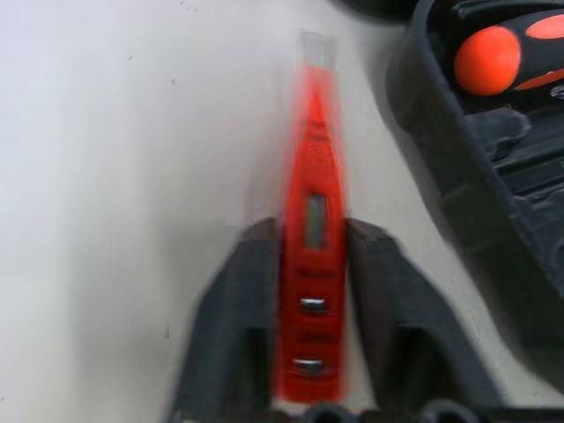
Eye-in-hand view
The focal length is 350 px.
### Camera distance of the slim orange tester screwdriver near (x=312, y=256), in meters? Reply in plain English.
From where the picture was taken, the slim orange tester screwdriver near (x=312, y=256) is about 0.091m away.

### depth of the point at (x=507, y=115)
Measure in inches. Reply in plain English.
The point at (x=507, y=115) sits 4.4in from the camera.

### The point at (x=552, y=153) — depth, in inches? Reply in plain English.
In this image, the depth of the point at (x=552, y=153) is roughly 4.5in.

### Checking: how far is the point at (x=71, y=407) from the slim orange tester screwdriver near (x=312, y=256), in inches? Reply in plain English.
Measured in 3D, the distance from the point at (x=71, y=407) to the slim orange tester screwdriver near (x=312, y=256) is 2.7in.

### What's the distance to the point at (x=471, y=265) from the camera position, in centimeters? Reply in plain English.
The distance from the camera to the point at (x=471, y=265) is 11.1cm.

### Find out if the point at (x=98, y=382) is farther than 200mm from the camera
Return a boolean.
False

